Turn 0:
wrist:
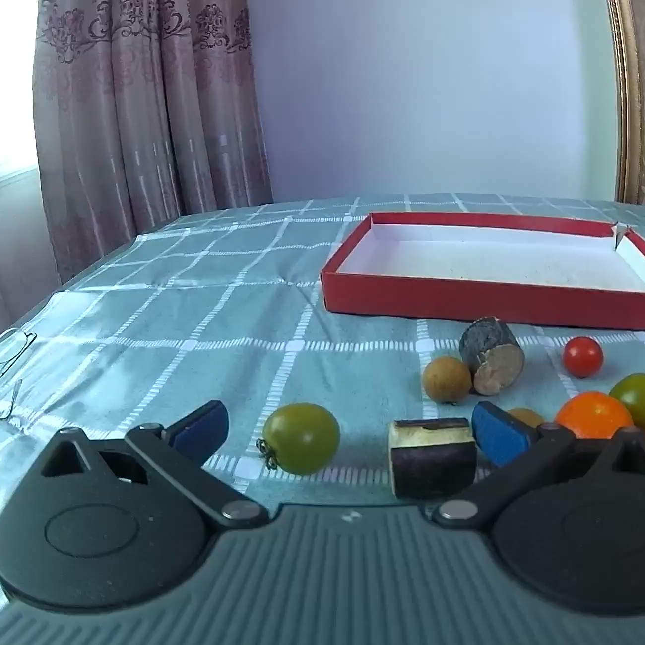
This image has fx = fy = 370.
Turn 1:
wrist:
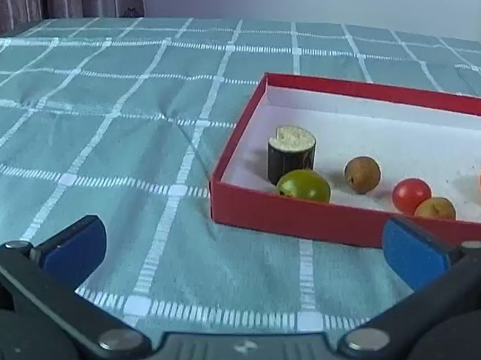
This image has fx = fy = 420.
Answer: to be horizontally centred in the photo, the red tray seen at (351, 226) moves left.
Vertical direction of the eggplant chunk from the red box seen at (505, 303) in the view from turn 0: down
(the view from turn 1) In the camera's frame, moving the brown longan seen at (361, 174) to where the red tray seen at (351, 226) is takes 2 cm left, 2 cm down and 5 cm back.
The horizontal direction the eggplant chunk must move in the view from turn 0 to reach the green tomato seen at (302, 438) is left.
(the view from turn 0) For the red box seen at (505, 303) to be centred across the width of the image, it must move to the left.
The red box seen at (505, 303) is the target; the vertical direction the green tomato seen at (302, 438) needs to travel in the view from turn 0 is up.
